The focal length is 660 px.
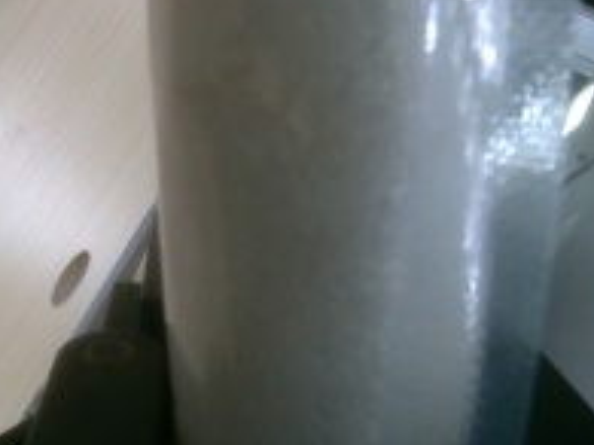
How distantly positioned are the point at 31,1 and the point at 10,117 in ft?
0.215

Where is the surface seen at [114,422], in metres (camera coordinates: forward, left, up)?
(0.066, 0.019, -0.020)

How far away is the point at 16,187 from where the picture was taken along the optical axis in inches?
15.05

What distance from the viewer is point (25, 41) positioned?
0.314 meters

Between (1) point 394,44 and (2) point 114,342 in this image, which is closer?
(1) point 394,44

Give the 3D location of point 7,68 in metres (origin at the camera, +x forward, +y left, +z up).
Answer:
(0.312, 0.144, 0.077)

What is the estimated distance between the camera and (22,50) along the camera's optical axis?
0.316 metres

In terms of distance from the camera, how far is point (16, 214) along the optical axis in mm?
401

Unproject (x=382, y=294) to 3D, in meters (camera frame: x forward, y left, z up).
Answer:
(0.060, -0.007, -0.006)

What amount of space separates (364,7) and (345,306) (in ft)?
0.083

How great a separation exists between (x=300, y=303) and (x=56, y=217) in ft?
1.449

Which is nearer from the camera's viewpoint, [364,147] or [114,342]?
[364,147]

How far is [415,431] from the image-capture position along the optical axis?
6.3 cm

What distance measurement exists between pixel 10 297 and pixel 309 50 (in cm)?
45.5

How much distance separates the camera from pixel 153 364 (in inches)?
2.95

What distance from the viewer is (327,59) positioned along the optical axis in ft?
0.184

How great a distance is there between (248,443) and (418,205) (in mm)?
27

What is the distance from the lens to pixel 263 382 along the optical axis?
0.062 metres

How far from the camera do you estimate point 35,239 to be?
44.8cm
